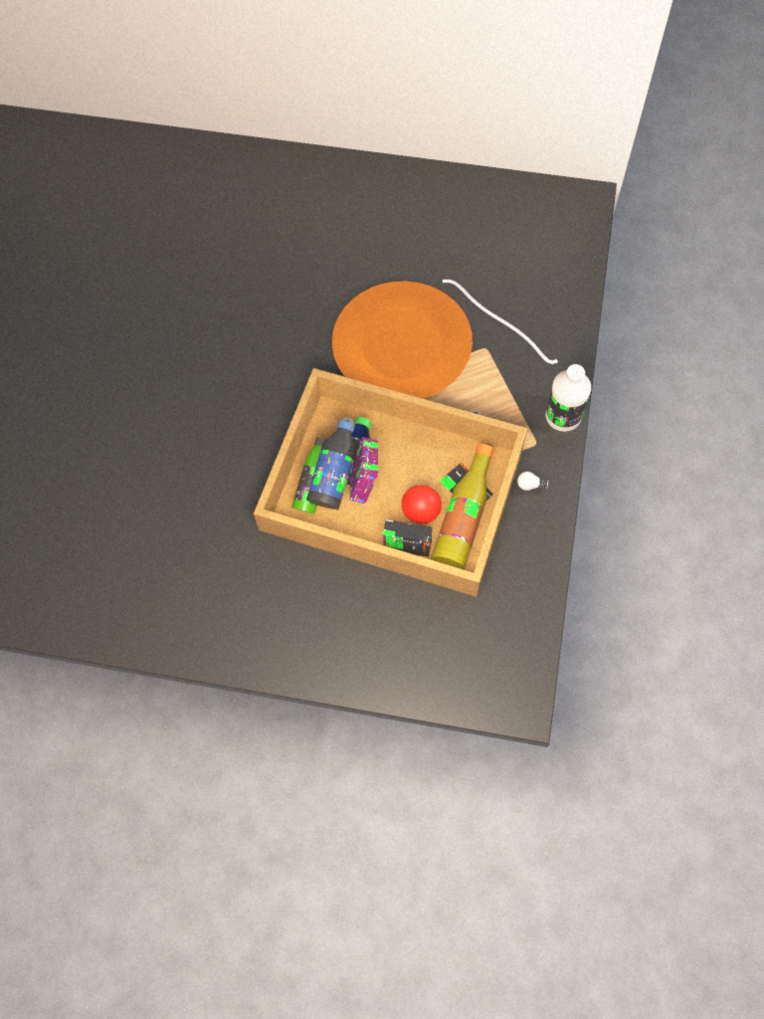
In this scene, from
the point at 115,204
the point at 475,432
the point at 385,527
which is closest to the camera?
the point at 385,527

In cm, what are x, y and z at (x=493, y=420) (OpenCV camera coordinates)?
(19.7, -15.7, 185.0)

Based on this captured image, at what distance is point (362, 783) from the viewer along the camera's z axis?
2431 millimetres

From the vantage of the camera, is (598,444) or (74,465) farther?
(598,444)

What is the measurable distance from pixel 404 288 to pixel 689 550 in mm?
1084

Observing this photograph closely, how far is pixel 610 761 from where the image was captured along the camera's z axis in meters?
2.437

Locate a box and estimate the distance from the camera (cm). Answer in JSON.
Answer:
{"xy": [364, 470], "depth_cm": 174.1}

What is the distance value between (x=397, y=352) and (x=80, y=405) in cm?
60.4

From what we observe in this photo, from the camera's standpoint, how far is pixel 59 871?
2371 mm

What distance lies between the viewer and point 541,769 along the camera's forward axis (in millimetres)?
2434

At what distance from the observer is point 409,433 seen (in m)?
1.925

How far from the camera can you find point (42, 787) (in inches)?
96.24

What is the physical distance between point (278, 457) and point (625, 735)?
115.8 cm

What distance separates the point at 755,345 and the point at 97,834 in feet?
6.883

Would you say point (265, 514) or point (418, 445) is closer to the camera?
point (265, 514)

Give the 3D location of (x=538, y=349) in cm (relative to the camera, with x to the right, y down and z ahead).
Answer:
(29.6, -30.2, 198.5)

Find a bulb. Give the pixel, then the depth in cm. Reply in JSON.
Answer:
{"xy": [530, 481], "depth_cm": 185.2}

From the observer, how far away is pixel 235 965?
2.286 m

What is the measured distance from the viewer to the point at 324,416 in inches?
76.49
